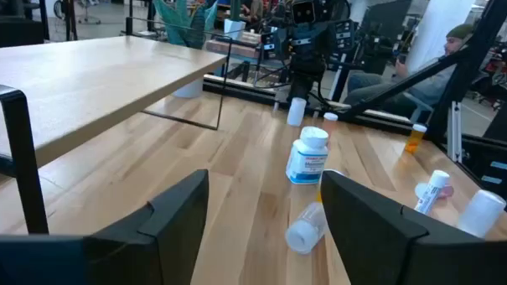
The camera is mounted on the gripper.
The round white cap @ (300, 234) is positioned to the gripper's right.
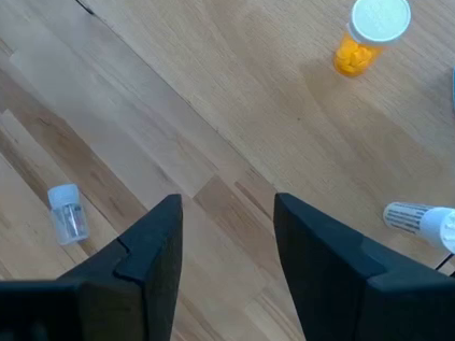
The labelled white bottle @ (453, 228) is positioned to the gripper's right.
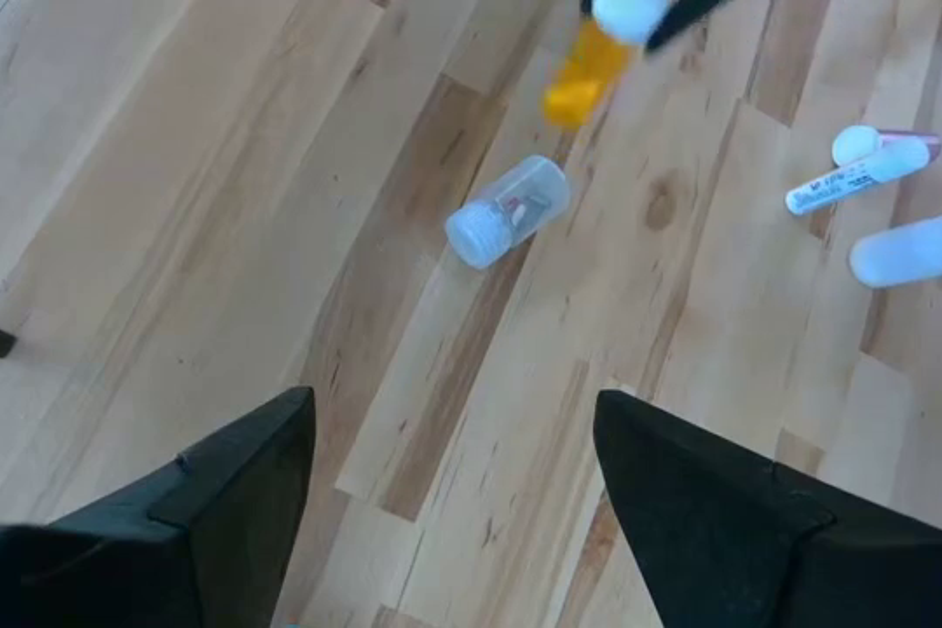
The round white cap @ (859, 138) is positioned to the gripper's right.
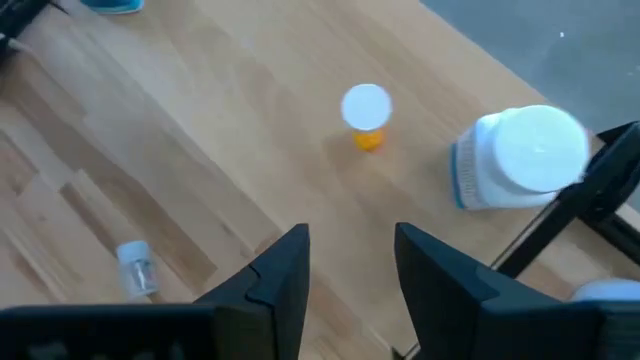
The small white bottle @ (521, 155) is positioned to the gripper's right.
